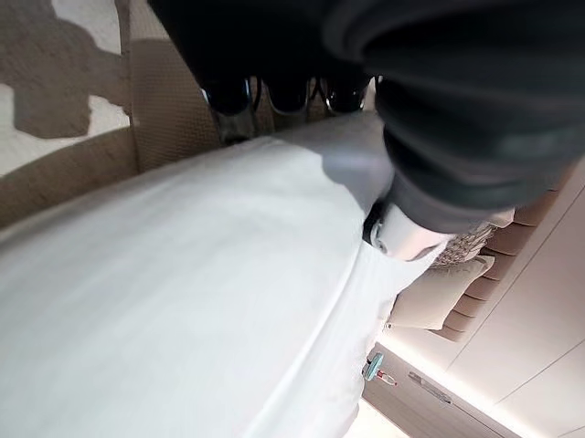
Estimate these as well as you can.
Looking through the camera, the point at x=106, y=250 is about 0.079 meters away.
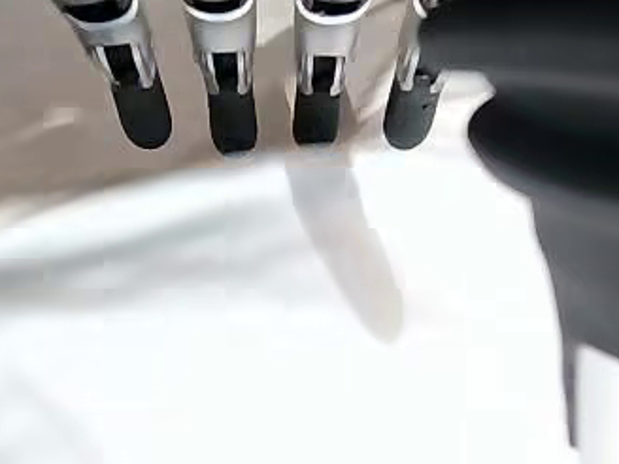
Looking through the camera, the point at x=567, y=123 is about 0.081 meters away.
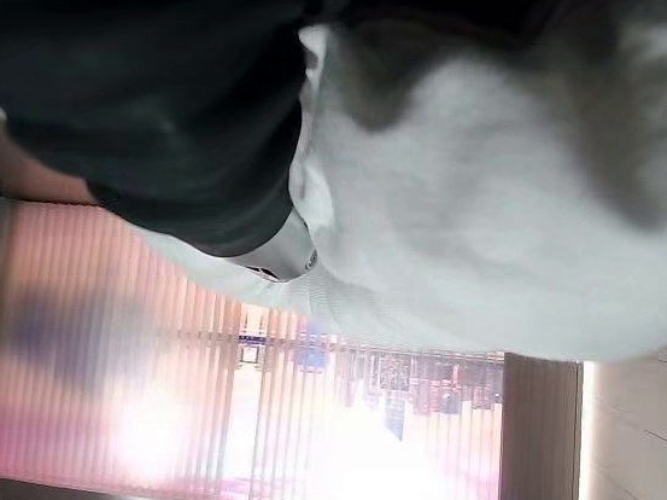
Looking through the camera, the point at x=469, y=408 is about 1.789 meters away.
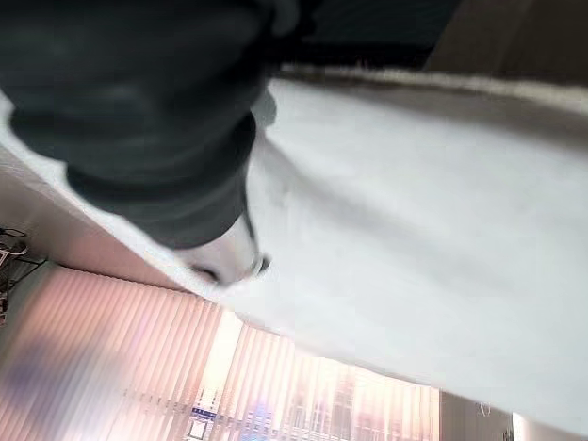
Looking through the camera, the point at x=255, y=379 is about 1.483 meters away.
